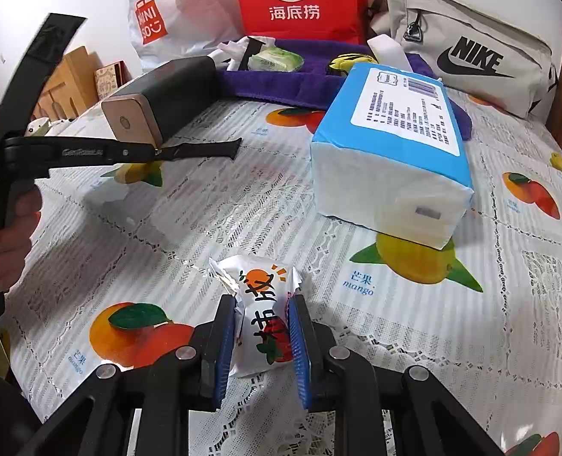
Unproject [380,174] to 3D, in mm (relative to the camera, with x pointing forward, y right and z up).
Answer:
(125, 50, 27)

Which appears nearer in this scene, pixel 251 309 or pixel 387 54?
pixel 251 309

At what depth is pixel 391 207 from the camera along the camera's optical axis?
0.450 ft

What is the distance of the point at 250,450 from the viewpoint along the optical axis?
0.084 metres

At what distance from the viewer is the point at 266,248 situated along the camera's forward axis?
154 millimetres

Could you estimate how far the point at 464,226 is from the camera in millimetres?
155

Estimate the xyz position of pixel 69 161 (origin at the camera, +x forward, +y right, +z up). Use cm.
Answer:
(11.4, -12.3, 4.1)

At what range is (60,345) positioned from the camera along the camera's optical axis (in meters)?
0.114

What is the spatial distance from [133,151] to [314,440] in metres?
0.238

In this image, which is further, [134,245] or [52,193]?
[52,193]

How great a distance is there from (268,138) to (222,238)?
11.6 centimetres

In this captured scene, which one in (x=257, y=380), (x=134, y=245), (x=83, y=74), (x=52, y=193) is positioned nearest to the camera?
(x=257, y=380)

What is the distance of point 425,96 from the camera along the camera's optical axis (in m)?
0.157

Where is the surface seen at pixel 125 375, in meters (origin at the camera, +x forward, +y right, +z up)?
(0.062, -0.048, -0.046)

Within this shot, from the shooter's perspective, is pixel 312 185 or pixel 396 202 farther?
pixel 312 185

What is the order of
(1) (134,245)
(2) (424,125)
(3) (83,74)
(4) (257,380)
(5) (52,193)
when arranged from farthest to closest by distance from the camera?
1. (3) (83,74)
2. (5) (52,193)
3. (1) (134,245)
4. (2) (424,125)
5. (4) (257,380)

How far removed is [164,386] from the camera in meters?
0.056

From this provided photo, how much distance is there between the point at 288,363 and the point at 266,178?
13.2 centimetres

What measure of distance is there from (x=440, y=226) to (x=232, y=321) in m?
0.121

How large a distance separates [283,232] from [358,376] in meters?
0.106

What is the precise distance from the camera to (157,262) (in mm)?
153

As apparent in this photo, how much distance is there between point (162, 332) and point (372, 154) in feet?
0.463

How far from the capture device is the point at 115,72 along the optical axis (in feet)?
2.183
